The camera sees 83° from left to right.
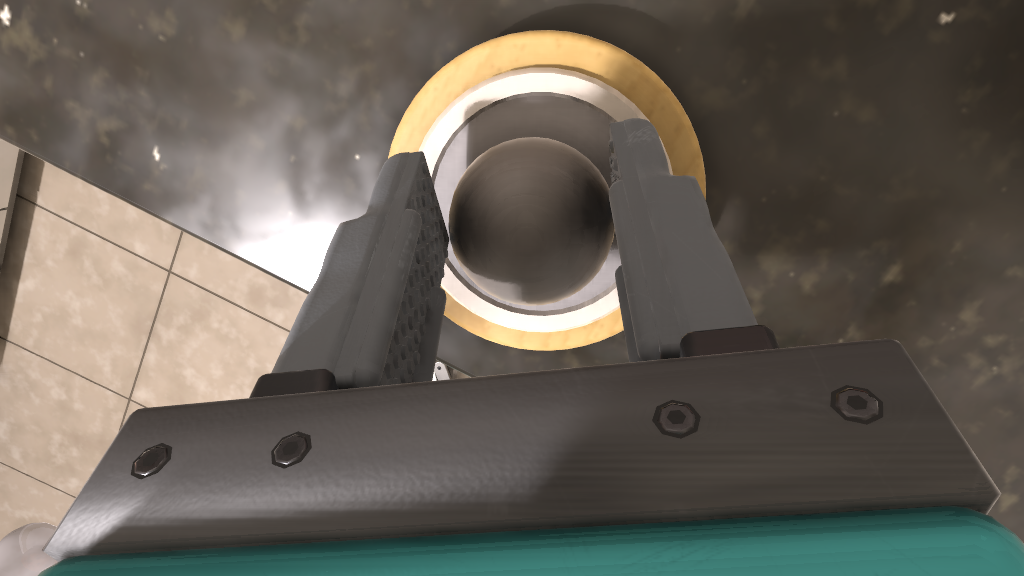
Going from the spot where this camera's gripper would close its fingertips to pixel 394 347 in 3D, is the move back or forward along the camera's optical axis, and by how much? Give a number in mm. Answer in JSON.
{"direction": "back", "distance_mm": 45}

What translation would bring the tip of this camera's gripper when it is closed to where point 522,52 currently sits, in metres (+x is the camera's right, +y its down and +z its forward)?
(0.000, -0.040, 0.014)

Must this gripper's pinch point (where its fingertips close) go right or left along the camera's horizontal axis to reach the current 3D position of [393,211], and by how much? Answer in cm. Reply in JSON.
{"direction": "left", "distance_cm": 2.8}

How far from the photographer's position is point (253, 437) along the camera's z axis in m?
0.069

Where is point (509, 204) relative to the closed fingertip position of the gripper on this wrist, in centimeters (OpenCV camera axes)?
(-0.4, 0.6, -0.9)

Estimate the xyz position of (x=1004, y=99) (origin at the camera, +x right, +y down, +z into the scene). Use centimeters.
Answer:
(15.3, -5.8, 18.0)

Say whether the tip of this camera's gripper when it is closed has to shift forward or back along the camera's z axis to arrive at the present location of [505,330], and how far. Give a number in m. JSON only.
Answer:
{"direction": "forward", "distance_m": 0.043}

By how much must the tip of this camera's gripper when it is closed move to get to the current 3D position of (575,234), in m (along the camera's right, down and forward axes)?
(0.013, 0.013, -0.007)

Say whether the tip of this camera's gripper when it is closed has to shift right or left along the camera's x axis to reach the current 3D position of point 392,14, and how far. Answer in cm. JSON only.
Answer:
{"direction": "left", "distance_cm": 4.2}

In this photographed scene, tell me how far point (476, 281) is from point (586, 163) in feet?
0.141

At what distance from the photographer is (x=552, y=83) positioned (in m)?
0.163

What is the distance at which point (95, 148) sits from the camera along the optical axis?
21.4 centimetres

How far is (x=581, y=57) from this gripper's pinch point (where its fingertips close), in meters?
0.044

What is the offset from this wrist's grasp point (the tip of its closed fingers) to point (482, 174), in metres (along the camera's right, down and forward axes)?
(-0.010, -0.002, -0.004)

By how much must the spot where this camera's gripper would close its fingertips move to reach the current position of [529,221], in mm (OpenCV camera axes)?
(1, 10, -9)

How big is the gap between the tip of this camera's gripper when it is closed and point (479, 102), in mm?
33

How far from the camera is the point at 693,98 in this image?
7.43 inches

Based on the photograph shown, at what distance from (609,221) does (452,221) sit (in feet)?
0.136

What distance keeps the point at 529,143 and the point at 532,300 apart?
4.1cm

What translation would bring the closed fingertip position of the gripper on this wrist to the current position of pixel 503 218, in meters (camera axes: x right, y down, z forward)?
(-0.005, 0.010, -0.008)
